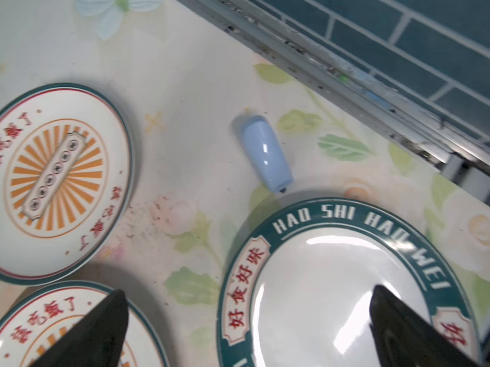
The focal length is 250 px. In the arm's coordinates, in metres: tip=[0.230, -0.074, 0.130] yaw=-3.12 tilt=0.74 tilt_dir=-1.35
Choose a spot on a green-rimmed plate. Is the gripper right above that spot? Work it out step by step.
Green-rimmed plate: at (332, 247)
Going straight down, the gripper lands at: (265, 260)
Error right in the image ≈ 0.055 m
Error up in the image ≈ 0.010 m
Image right, in the arm's axes = (cos(yaw), sin(yaw)) = (cos(-3.12), sin(-3.12)) = (-1.000, -0.022)
Image up, in the arm's axes = (-sin(yaw), cos(yaw)) = (0.022, -1.000)
Move = error right × image right + error up × image up = 0.055 × (-1.000, -0.022) + 0.010 × (0.022, -1.000) = (-0.055, -0.011) m
Goal = tip + move = (0.230, -0.074) + (-0.055, -0.011) = (0.175, -0.085) m
Length of the move = √((-0.055)² + (-0.011)²) = 0.056 m
Lined up (within 0.02 m)? 0.056 ≥ 0.02, so no
